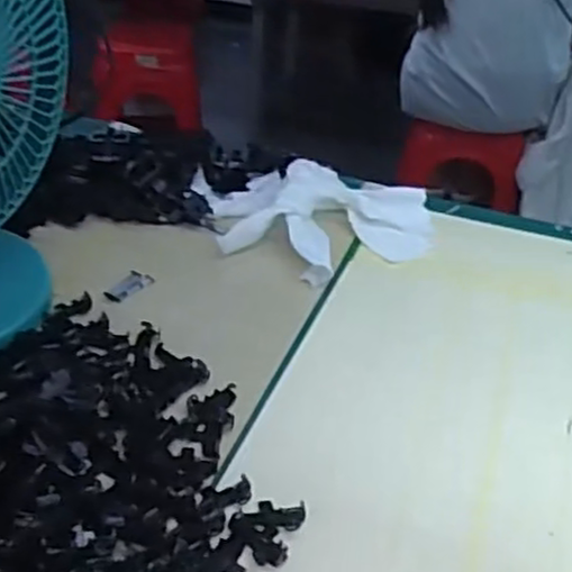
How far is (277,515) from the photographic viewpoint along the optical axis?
18.77 inches

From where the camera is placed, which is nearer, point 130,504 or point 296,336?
point 130,504

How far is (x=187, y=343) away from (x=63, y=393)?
12.7 centimetres

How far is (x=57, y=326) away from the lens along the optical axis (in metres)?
0.615

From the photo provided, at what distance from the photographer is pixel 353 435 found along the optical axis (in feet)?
1.799

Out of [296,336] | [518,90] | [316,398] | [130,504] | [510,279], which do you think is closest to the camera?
[130,504]

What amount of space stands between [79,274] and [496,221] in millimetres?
439

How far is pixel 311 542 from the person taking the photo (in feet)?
1.520

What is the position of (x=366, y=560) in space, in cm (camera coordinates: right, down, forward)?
(4.8, 16.5, 45.4)

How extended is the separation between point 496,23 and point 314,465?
1.590 m

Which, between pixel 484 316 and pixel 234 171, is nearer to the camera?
pixel 484 316

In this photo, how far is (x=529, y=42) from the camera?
188.3cm

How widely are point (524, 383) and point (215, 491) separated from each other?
0.266 metres

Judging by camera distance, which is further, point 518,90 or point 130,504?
point 518,90

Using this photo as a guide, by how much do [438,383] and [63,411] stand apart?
0.286m

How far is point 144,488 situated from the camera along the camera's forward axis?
1.558 feet

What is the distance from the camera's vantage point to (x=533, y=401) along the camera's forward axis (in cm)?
58.9

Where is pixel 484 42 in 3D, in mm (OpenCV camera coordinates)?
(466, -569, 1888)

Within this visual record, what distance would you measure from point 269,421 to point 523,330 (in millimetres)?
251

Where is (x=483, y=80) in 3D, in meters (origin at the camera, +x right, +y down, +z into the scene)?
(0.481, -0.498, 1.954)

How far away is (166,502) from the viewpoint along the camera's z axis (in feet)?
1.531

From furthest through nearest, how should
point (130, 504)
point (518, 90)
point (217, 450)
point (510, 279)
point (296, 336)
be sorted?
point (518, 90) > point (510, 279) > point (296, 336) > point (217, 450) > point (130, 504)

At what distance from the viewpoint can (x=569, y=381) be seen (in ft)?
2.017
